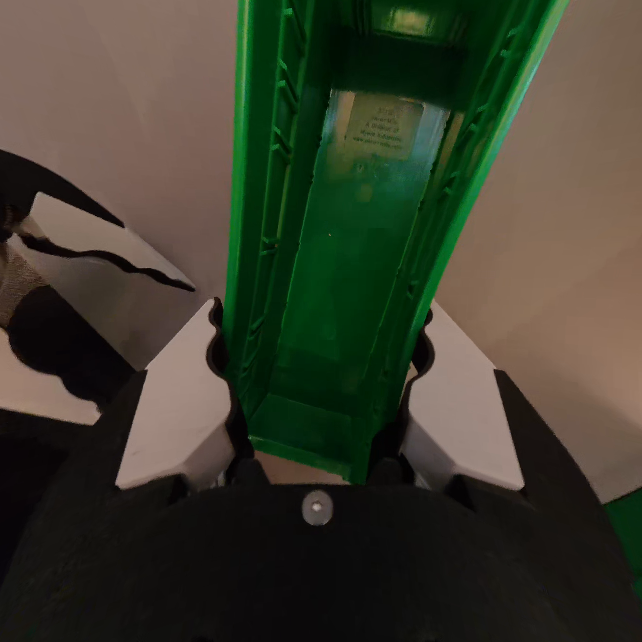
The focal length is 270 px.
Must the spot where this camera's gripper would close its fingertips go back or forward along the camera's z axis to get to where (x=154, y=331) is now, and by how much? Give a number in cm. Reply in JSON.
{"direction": "forward", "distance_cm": 10.9}

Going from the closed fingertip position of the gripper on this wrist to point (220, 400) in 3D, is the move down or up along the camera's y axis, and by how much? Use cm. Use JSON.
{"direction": "down", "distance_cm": 3.7}

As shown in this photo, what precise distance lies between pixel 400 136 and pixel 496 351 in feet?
0.54

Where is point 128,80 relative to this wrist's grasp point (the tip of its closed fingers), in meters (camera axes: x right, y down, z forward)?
(-0.141, -0.161, 0.044)

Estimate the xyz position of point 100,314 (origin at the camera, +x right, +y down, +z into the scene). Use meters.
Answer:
(-0.219, -0.007, 0.267)

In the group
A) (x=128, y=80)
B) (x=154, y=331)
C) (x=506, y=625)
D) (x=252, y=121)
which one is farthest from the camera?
(x=154, y=331)

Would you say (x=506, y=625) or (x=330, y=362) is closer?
(x=506, y=625)

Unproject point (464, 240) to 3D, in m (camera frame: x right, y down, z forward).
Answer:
(0.101, -0.056, 0.189)

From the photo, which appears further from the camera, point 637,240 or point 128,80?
point 128,80

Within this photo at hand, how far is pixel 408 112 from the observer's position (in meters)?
0.15

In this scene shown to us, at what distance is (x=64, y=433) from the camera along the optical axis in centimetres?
32.4

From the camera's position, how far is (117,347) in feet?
0.90

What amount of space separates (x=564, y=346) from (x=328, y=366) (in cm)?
17.3

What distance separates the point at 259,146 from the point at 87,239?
124mm

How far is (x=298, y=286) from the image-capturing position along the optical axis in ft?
0.61

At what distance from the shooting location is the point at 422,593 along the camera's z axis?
4.0 centimetres

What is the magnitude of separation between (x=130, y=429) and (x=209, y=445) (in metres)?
0.02

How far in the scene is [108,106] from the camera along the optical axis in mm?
205

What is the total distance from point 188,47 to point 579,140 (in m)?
0.26

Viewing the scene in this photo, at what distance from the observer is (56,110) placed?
0.21 meters

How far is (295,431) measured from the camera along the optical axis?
0.19m

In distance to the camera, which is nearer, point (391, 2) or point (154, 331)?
point (391, 2)

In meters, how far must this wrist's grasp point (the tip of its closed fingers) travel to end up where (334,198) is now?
0.06

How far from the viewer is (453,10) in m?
0.12

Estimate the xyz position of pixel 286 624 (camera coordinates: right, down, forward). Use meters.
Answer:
(-0.005, 0.042, 0.037)

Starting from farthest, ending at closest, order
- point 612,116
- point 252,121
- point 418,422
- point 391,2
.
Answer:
1. point 612,116
2. point 391,2
3. point 252,121
4. point 418,422

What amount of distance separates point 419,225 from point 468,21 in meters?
0.09
